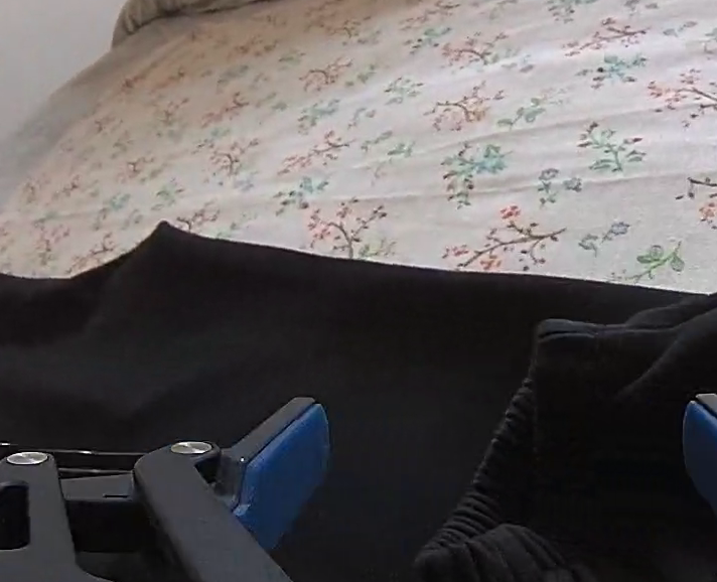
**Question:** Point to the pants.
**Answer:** (263,370)

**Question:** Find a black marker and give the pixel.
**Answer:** Black marker not found

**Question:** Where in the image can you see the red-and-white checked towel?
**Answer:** No red-and-white checked towel visible

